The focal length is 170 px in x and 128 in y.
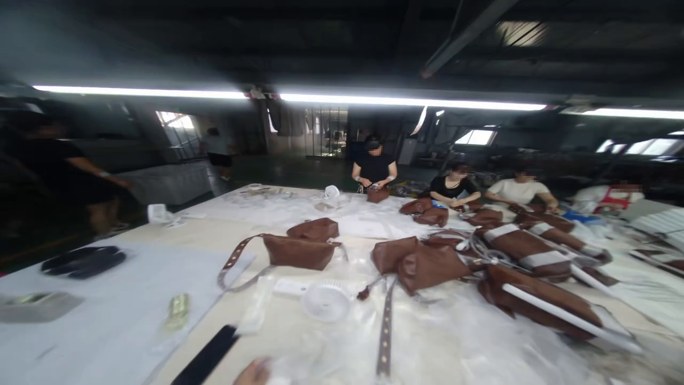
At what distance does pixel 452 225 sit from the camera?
1.303m

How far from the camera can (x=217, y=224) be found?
112.2cm

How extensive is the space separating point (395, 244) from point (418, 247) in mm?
137

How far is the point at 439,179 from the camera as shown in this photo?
213.6 cm

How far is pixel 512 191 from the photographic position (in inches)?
79.07

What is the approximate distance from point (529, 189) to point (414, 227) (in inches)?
69.84

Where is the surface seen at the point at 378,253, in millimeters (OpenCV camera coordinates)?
(148, 408, 855)

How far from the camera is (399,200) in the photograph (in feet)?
6.064

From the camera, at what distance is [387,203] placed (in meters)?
1.673

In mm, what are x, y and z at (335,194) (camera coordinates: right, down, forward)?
(-128, 7, 1573)

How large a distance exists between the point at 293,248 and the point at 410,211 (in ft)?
3.315

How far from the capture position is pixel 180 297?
615mm

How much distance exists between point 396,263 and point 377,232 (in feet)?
1.156

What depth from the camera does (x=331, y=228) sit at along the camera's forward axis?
103.3cm

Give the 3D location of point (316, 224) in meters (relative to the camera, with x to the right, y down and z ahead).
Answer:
(-0.208, 0.261, 1.075)

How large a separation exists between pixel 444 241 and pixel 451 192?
4.211 ft

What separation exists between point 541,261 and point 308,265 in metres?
0.999

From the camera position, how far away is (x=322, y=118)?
26.133ft
